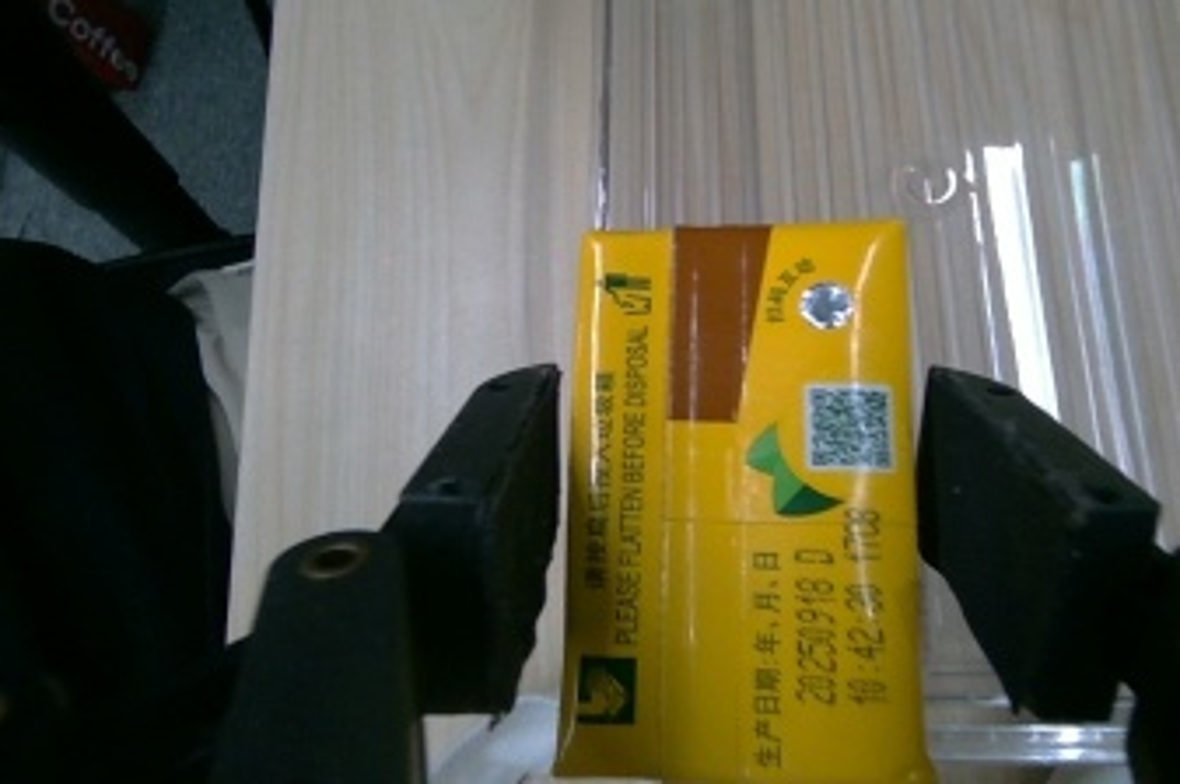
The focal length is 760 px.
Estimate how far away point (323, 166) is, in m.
0.23
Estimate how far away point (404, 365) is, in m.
0.21
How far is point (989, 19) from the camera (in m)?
0.22
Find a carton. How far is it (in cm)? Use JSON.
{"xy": [737, 470], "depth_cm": 8.6}
